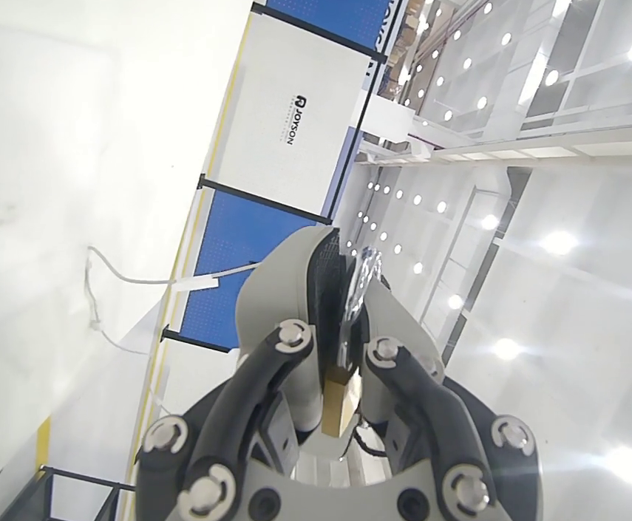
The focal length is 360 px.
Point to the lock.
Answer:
(340, 406)

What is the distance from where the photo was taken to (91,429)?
8.730 ft

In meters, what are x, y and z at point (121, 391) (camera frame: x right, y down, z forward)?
(-1.684, 1.133, 3.136)

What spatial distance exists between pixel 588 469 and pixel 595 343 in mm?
2097

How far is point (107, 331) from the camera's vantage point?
0.50 meters

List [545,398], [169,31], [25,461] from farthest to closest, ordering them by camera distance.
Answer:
[545,398] → [25,461] → [169,31]

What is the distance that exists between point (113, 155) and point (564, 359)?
770.1cm

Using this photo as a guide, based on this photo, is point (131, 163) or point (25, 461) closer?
point (131, 163)

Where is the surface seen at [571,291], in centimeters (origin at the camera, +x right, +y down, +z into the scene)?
(483.1, 58.8, 619.8)

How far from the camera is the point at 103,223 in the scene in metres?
0.37

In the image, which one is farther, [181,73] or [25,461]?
[25,461]

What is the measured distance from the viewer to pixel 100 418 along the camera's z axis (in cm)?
278.6

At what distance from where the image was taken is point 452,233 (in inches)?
355.35

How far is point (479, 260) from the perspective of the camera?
8366 millimetres

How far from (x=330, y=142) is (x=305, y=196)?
507 mm

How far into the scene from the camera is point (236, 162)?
3.08m

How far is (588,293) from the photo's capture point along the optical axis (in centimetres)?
592.7

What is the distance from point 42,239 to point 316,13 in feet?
10.07
